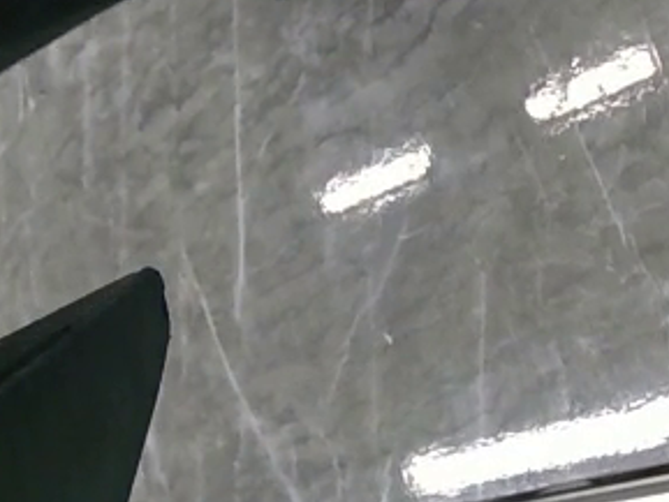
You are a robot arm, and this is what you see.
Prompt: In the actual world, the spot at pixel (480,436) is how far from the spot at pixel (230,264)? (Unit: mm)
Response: Around 145 mm

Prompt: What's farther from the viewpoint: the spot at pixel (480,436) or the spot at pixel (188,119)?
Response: The spot at pixel (188,119)

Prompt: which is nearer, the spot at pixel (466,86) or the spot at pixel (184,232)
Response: The spot at pixel (466,86)

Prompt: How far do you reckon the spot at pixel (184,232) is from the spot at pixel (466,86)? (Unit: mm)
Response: Around 168 mm

